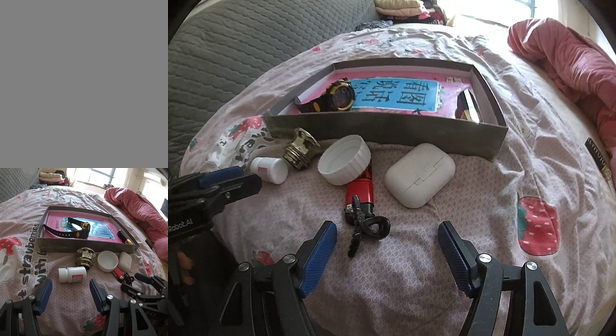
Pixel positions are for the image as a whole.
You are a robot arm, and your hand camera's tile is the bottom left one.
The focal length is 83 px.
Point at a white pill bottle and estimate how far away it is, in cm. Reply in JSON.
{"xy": [72, 274], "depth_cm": 13.3}
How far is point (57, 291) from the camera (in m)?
0.13
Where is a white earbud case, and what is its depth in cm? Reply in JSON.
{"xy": [124, 263], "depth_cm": 18.8}
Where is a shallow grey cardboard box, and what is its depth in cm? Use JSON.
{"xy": [85, 245], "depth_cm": 17.6}
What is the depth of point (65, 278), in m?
0.13
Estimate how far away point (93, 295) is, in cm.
9.6
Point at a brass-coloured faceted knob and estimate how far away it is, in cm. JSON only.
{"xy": [85, 258], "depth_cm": 15.7}
